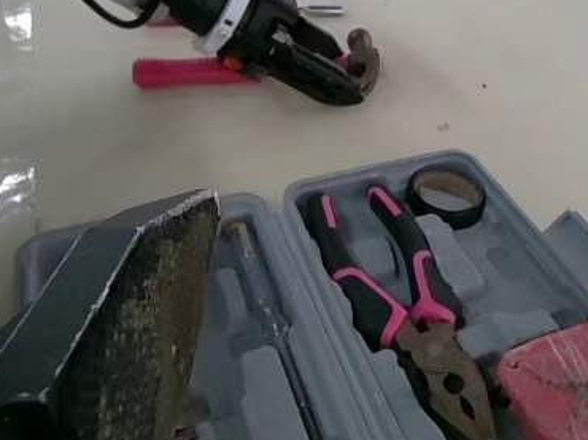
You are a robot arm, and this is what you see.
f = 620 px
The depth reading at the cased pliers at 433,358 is 25.7 centimetres.
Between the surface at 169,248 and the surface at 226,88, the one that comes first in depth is the surface at 169,248.
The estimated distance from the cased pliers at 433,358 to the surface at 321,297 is 5.6 centimetres.
